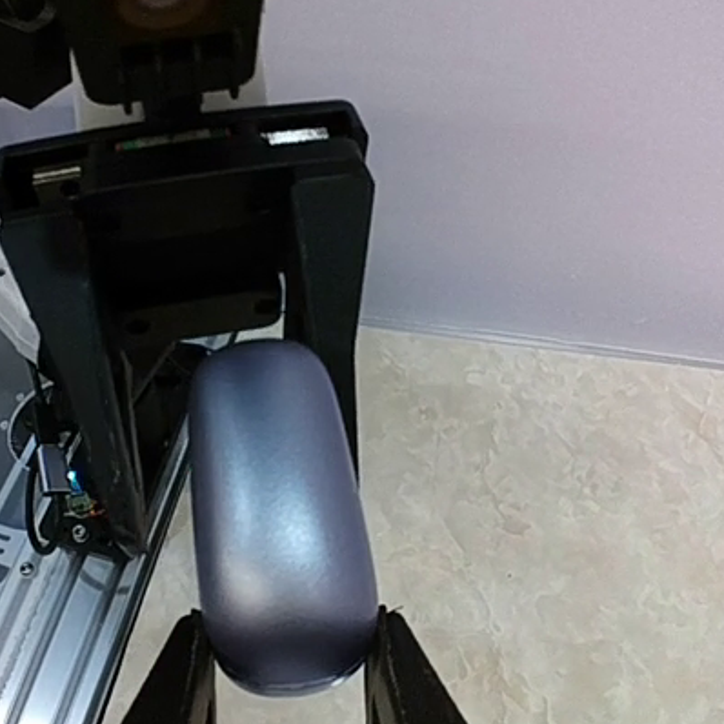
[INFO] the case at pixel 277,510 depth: 3.2 inches
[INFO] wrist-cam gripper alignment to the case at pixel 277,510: left: 0.1 inches and up: 1.2 inches
